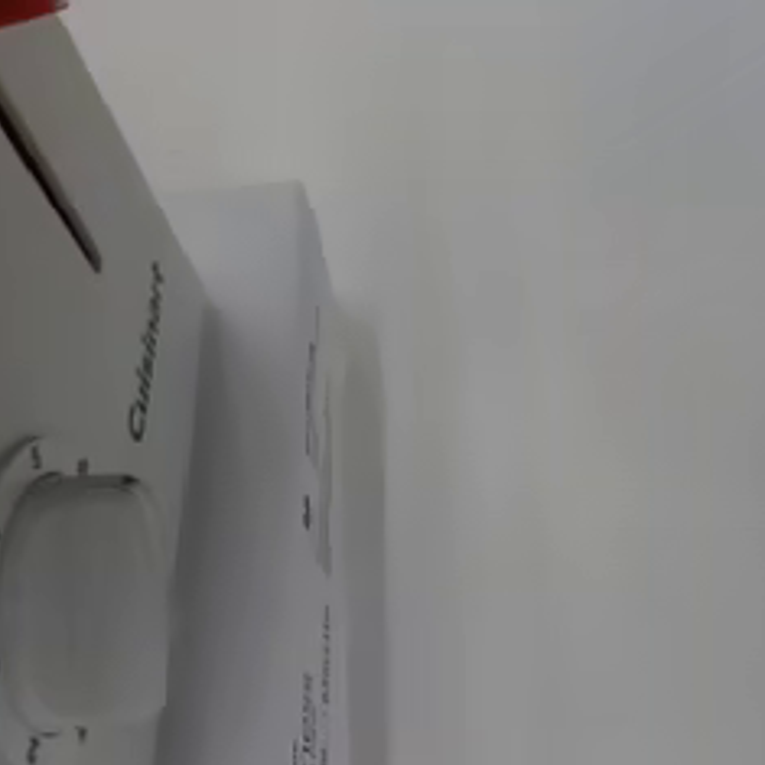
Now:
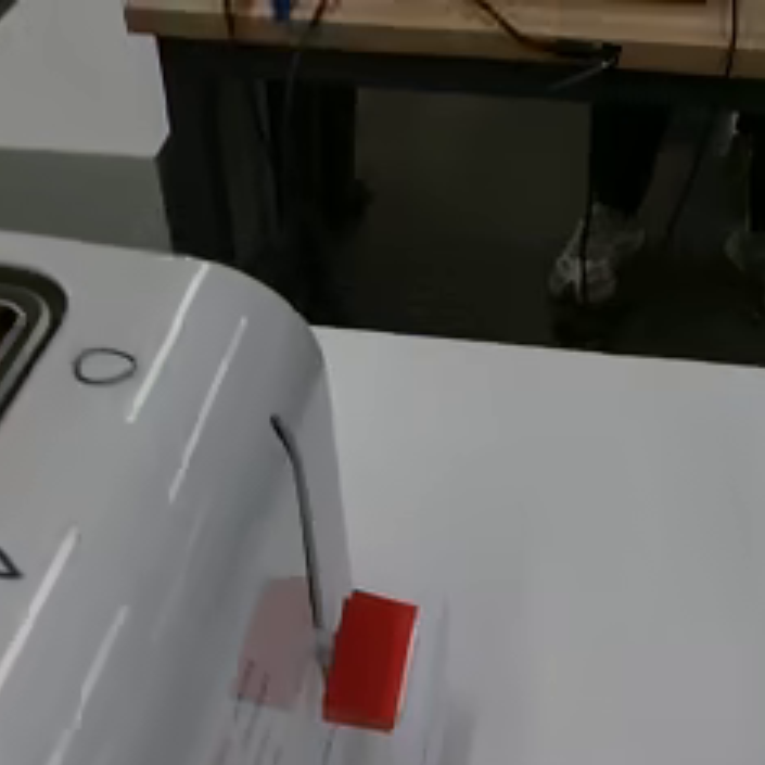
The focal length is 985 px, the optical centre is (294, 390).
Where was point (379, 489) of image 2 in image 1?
[244, 129]
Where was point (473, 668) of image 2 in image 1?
[390, 307]
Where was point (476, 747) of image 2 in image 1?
[406, 395]
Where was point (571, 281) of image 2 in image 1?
out of view
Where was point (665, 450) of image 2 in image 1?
out of view
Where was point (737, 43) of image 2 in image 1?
out of view
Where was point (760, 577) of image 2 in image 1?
[742, 106]
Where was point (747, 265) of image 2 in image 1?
out of view
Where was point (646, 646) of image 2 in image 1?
[605, 224]
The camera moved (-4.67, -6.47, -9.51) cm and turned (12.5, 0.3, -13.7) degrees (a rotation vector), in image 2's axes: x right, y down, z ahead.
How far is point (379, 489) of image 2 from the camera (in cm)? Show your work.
Same point in image 1: (244, 129)
Lens distortion: small
Corrected for the turn = (244, 129) rotated by (-12.5, -0.3, 13.7) degrees = (277, 343)
Shift in y = 343 - 489 = -146 px
Pixels from centre = 343 - 390 = -47 px
Depth = (focal length · move down - pixels from centre · move ahead) / shift = (985 · (-6.47) - (-47) · (-9.51)) / (-146) = (-6372.95 - 446.97) / (-146) = -6819.92 / (-146) = 46.7 cm
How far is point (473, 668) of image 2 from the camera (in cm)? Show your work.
Same point in image 1: (390, 307)
Lens distortion: small
Corrected for the turn = (390, 307) rotated by (-12.5, -0.3, 13.7) degrees = (377, 546)
Shift in y = 546 - 668 = -122 px
Pixels from centre = 546 - 390 = 156 px
Depth = (focal length · move down - pixels from centre · move ahead) / shift = (985 · (-6.47) - 156 · (-9.51)) / (-122) = (-6372.95 - (-1483.56)) / (-122) = -4889.39 / (-122) = 40.1 cm
